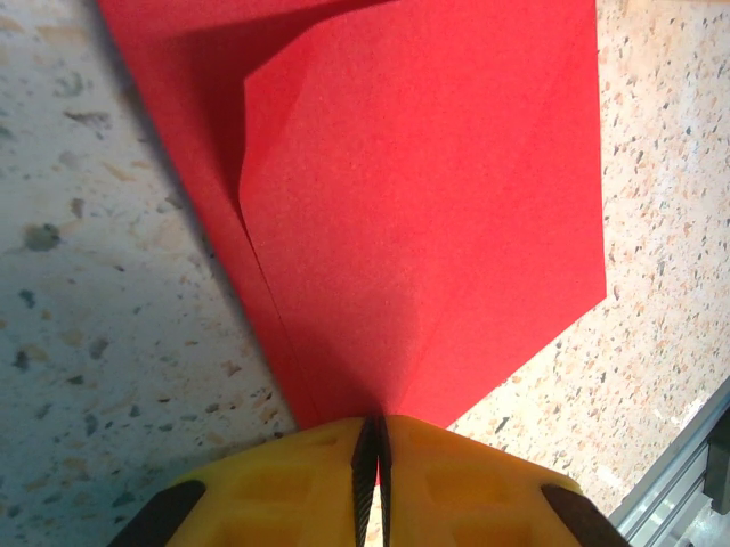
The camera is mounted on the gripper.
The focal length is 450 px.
If the rail seen at (684, 479) were picked up and set down at the paper seen at (422, 205), it would have traveled across the image to the left.
The answer for where the paper seen at (422, 205) is vertically in the image relative to the rail seen at (684, 479) is up.
the depth move for the rail seen at (684, 479) to reach the paper seen at (422, 205), relative to the camera, is closer
